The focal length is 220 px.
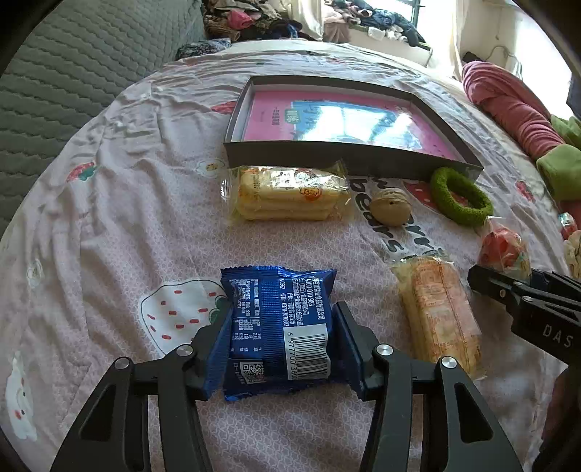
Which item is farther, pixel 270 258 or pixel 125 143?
pixel 125 143

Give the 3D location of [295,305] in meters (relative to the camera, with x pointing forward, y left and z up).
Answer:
(0.113, -0.004, -0.029)

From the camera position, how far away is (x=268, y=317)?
0.108 meters

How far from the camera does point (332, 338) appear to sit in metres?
0.103

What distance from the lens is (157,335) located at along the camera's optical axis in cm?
11.1

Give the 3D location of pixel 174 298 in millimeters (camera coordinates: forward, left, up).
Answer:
(127, 71, -32)

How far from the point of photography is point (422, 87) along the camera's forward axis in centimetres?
41.2

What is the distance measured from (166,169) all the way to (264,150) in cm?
10.8

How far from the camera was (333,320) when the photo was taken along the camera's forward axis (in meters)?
0.110

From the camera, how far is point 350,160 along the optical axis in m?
0.193

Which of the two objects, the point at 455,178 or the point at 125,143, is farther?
the point at 125,143

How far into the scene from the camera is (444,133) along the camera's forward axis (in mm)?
248

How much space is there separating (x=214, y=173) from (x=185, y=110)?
0.193 meters

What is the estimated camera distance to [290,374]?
0.317 feet

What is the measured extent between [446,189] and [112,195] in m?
0.335

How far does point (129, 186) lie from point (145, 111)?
246 mm

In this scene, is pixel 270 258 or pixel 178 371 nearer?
pixel 178 371
